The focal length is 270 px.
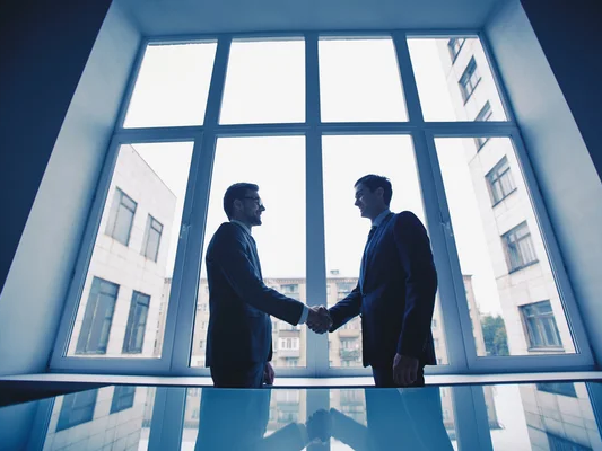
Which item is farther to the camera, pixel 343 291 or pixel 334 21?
pixel 334 21

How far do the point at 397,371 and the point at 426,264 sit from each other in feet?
1.35

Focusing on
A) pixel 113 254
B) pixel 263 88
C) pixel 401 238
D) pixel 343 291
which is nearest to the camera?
pixel 401 238

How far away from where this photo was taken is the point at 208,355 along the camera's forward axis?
3.88 feet

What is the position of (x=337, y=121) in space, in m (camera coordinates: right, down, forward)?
(0.32, -0.90, 2.32)

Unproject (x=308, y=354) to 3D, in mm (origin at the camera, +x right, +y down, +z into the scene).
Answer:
(55, 820, 1717)

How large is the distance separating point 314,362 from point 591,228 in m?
1.95

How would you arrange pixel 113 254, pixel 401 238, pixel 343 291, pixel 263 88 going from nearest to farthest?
1. pixel 401 238
2. pixel 343 291
3. pixel 113 254
4. pixel 263 88

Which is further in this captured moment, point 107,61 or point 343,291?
point 107,61

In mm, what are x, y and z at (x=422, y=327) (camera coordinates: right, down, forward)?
(444, 370, 967)

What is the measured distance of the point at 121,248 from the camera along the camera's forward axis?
214 centimetres

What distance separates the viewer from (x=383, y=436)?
377 millimetres

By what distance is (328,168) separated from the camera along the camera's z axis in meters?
2.15

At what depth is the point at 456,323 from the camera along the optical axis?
5.68 feet

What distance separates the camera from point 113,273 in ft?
6.92

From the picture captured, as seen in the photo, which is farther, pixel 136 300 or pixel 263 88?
pixel 263 88

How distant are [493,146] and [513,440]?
2557mm

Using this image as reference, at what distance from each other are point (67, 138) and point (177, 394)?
2.12 meters

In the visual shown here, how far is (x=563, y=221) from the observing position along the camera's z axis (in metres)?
1.84

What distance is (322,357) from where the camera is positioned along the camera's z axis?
5.62 ft

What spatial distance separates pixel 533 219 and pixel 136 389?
2.55 metres

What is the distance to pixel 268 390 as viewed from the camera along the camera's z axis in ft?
2.15

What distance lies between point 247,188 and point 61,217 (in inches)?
54.2
